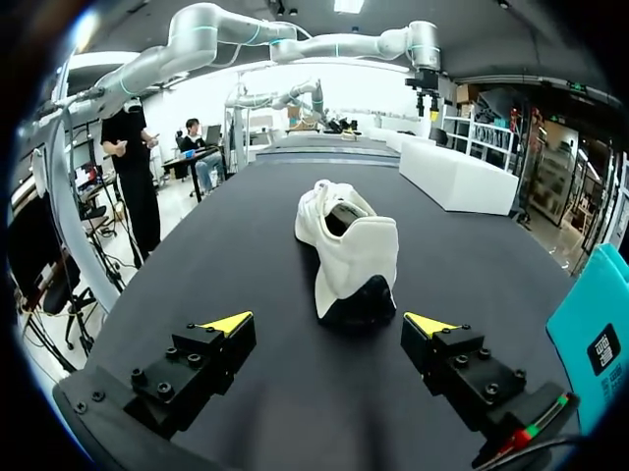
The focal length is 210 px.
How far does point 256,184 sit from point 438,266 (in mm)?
564

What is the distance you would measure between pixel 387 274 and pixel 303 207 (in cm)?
19.8

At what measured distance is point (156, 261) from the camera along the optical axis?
280 mm

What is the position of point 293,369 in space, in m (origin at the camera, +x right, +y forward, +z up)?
(-0.034, 0.166, -0.121)

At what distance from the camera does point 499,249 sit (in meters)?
0.34

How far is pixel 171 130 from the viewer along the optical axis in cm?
361.9

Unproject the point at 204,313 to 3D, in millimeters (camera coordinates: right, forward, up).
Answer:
(-153, 210, -89)

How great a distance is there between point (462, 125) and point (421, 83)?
4498 millimetres

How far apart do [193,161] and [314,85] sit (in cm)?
118.1

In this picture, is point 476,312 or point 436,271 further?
point 436,271

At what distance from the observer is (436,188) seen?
1.729 ft

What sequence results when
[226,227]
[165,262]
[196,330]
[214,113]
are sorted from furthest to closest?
1. [214,113]
2. [226,227]
3. [165,262]
4. [196,330]

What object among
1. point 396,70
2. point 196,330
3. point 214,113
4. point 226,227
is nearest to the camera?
point 196,330

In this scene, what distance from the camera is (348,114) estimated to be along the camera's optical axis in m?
3.44

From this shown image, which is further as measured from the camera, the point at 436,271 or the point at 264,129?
the point at 264,129

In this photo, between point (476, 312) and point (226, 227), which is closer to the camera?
point (476, 312)

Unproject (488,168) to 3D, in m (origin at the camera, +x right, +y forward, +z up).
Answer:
(0.445, 0.421, 0.204)

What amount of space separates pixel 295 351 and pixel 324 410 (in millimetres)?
68

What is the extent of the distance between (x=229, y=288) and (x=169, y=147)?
5.96m

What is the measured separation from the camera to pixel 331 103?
362.5cm

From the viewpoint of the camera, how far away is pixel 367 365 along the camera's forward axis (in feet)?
0.56

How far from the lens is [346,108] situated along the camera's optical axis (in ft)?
11.02

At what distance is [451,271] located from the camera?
28.8cm
